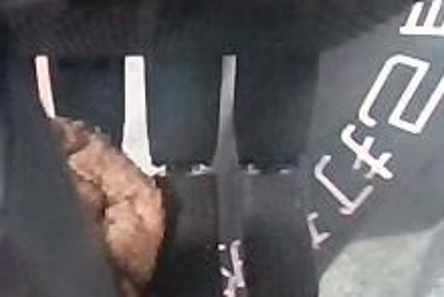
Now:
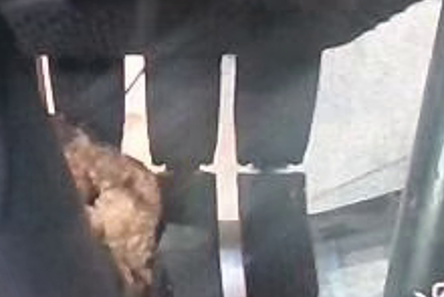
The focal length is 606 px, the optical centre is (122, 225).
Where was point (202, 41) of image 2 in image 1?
on the gripper
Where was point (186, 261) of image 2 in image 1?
moved
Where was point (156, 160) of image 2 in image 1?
moved
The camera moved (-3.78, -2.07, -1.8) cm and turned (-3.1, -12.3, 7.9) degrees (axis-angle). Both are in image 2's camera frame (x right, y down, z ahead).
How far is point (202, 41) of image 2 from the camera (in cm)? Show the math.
Match in image 1: it moves with the camera, so can't triangulate
Estimated depth ≈ 7.7 cm
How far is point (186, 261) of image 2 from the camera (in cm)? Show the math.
Match in image 1: it moved, so can't triangulate
Estimated depth ≈ 11.3 cm
